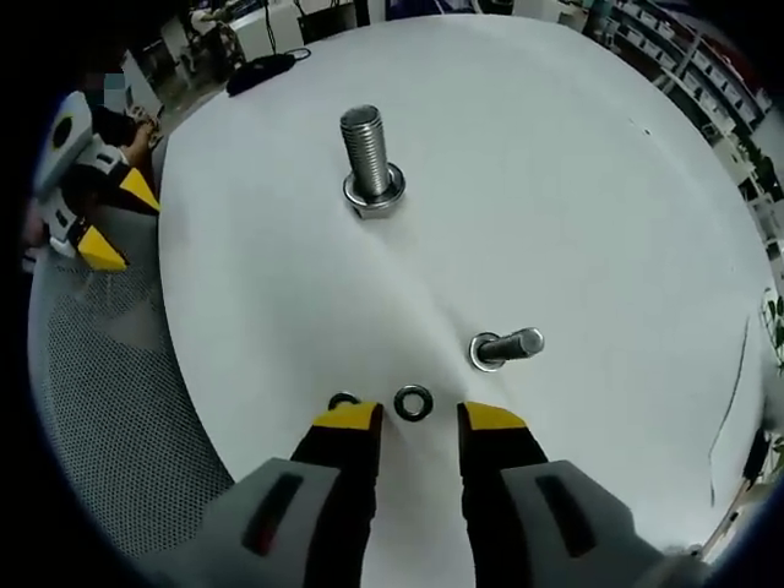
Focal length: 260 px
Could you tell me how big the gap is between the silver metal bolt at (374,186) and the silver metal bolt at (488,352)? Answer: approximately 8.4 cm
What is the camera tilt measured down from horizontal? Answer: approximately 74°
